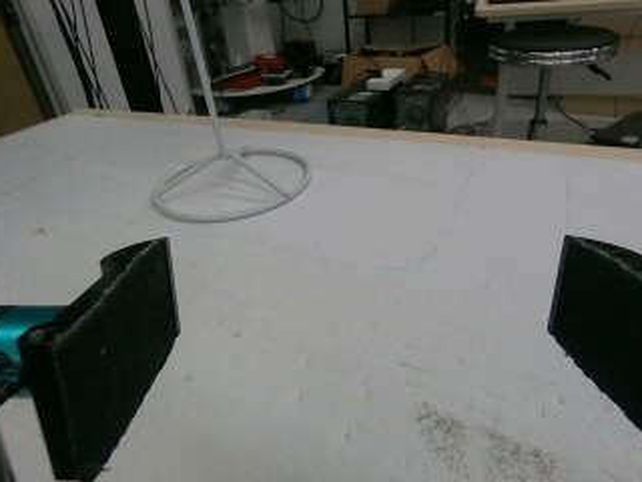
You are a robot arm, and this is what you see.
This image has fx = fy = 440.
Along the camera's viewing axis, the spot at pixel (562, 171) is 34.1 cm out.
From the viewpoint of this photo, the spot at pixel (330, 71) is 307.4 cm away.
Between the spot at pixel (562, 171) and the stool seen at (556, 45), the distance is 96.5 cm.
